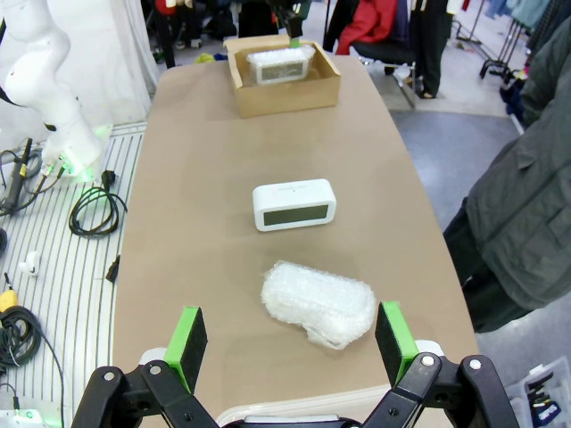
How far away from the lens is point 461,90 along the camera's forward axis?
2464 millimetres

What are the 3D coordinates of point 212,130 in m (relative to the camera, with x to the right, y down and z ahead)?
(-0.165, -0.204, 0.710)

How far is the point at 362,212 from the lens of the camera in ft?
1.95

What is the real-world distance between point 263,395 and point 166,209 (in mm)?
374

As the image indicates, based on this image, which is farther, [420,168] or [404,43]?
[404,43]

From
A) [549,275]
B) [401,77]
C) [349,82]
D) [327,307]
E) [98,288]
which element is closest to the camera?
[327,307]

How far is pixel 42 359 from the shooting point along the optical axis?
0.53m

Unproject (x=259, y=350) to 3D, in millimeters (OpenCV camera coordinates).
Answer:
(-39, 194, 457)

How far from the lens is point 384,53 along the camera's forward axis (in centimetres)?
191.8

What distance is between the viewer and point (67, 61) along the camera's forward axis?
142.7 centimetres

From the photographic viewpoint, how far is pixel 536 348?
127.4cm

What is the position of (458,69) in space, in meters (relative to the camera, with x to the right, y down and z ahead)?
(1.718, -1.499, 2.686)

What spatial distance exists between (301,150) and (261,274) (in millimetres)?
291

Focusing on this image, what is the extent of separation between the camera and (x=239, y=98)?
26.92 inches

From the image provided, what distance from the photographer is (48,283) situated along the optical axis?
63.0cm

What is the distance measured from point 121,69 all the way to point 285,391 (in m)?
1.90

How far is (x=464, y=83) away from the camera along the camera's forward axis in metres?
2.54

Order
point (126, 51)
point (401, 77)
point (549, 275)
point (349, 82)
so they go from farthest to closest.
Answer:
point (401, 77) → point (126, 51) → point (349, 82) → point (549, 275)

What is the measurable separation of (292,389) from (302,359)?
47 millimetres

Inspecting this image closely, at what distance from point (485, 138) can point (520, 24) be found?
1.70 metres

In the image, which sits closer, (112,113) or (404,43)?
(112,113)

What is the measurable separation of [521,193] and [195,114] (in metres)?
0.74

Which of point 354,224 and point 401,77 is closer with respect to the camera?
point 354,224
